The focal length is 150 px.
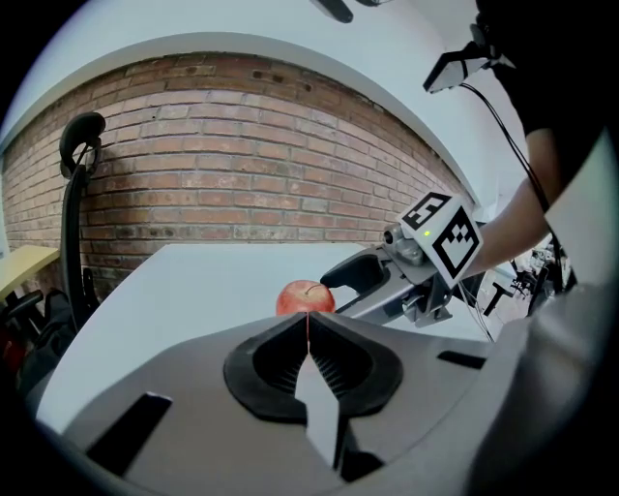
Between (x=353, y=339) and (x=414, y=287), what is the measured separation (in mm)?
91

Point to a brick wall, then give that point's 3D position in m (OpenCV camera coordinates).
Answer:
(252, 166), at (-0.188, -0.271, 0.442)

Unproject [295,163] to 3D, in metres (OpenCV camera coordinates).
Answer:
(-0.047, -0.303, 0.491)

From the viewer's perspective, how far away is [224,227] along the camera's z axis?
46.9cm

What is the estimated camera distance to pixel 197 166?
37.1 cm

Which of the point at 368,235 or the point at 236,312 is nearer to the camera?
the point at 236,312

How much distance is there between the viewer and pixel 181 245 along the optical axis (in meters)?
0.409

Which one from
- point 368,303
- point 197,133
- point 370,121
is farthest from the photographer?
point 370,121

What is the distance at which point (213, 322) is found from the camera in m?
0.183

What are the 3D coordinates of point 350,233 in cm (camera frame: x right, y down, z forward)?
(20.4, -5.9, 69.0)

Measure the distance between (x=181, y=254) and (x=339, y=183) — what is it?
24.84 inches

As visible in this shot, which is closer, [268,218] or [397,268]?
[397,268]

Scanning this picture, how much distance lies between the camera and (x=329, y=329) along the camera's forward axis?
0.271ft

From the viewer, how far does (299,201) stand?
1.786 feet

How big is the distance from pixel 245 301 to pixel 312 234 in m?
0.420

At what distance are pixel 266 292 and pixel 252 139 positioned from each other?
47.8 cm

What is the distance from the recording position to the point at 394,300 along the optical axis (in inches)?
4.83

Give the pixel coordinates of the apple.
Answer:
[307, 297]

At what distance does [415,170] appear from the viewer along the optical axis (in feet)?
2.445
